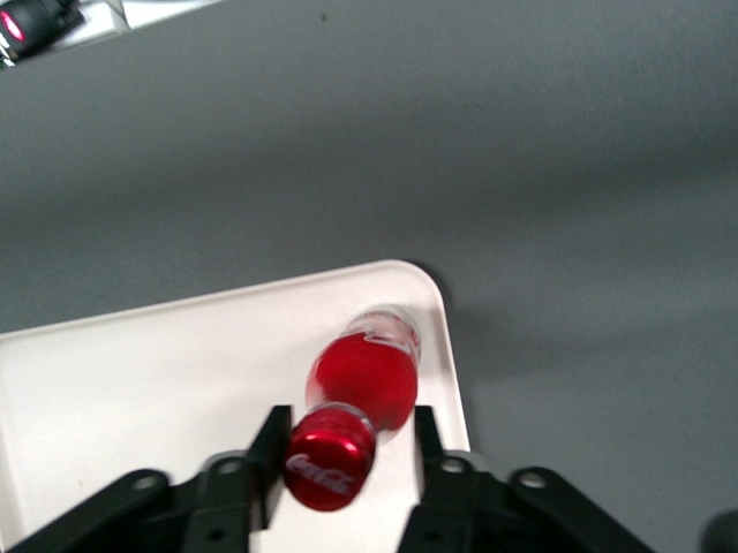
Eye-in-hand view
- How far do you reckon pixel (x=581, y=297) is from the tray near (x=150, y=369)?
- 31.2 cm
